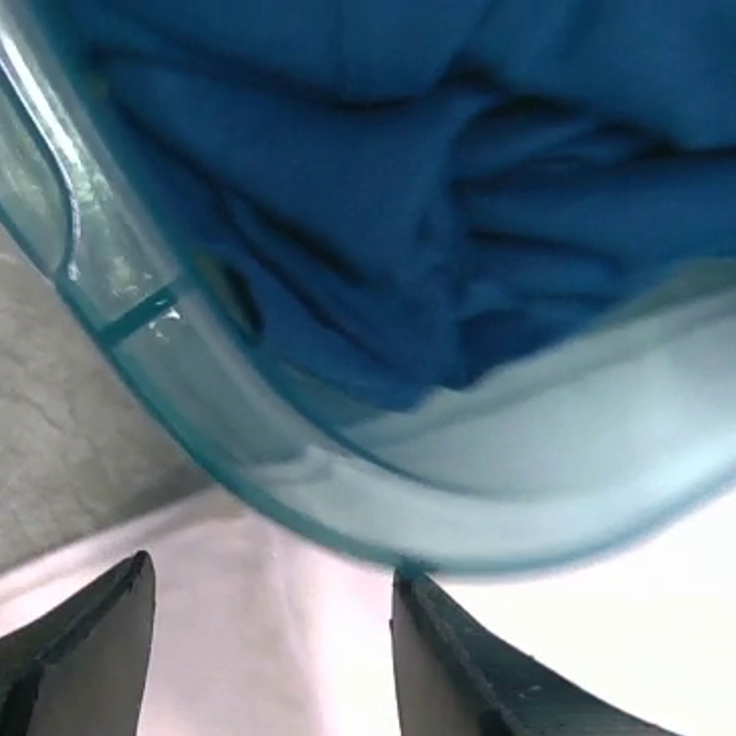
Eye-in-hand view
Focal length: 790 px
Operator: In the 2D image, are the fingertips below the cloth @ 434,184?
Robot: yes
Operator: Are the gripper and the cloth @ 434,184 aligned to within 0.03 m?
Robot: no
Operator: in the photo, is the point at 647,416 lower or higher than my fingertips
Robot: higher
